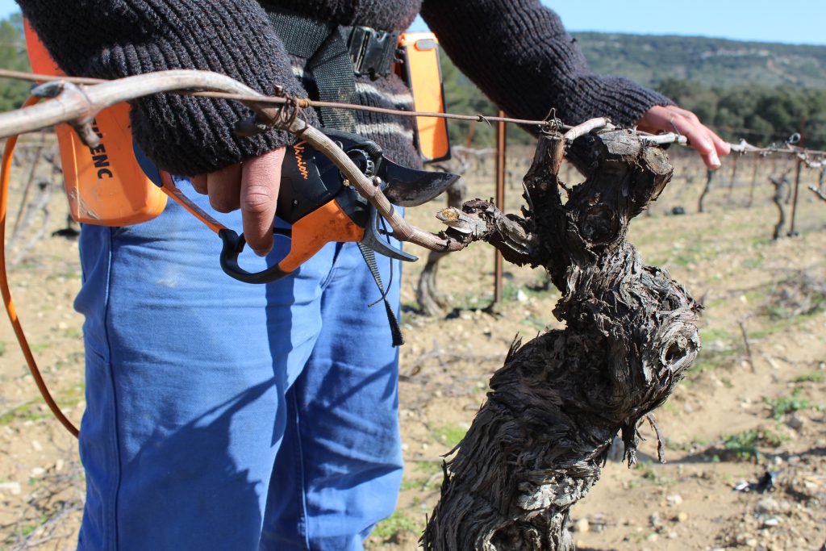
(1) Between the electric pruning shears seen at (320, 203) and the sweater cuff seen at (615, 99), which is at greater depth?
Solution: sweater cuff
(2) What would a ruler say the orange battery pack seen at (102, 164) is, lengthwise in m? Just the number.
Solution: 0.217
(3) Teleop here, how wide is the black grip seen at (236, 249) so I can set the jaws in m? Just the number.
Solution: 0.059
(4) Can u tell how long the sweater cuff seen at (615, 99) is
(in m) Just the number.
Solution: 0.117
(5) Planning a pinch grasp on the electric pruning shears seen at (320, 203): how wide is it in m? Just the number.
Solution: 0.088
(6) Looking at the belt buckle seen at (372, 50), how wide is it in m? Just the number.
Solution: 0.054
